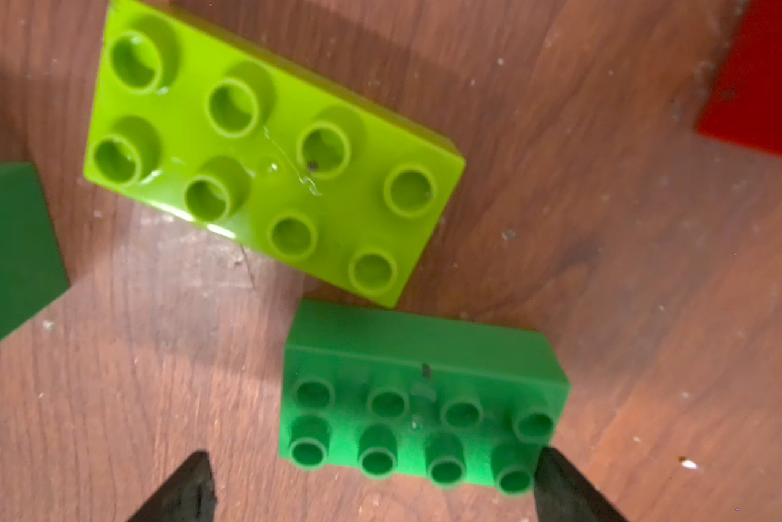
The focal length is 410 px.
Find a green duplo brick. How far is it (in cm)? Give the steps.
Pixel: (418, 396)
Endpoints: (283, 381), (559, 418)
Apparent size = sqrt((559 - 283)^2 + (418 - 381)^2) = 278 px
Real size ≈ 6.2 cm
Distance = focal length * real size / apparent size = 410 * 6.2 / 278 = 9.1 cm
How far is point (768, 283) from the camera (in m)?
0.10
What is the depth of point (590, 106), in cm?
8.8
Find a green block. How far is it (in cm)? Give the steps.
Pixel: (227, 138)
Endpoints: (97, 80), (436, 224)
Apparent size = sqrt((436 - 97)^2 + (224 - 80)^2) = 368 px
Real size ≈ 6.4 cm
Distance = focal length * real size / apparent size = 410 * 6.4 / 368 = 7.1 cm
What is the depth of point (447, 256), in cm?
10.1
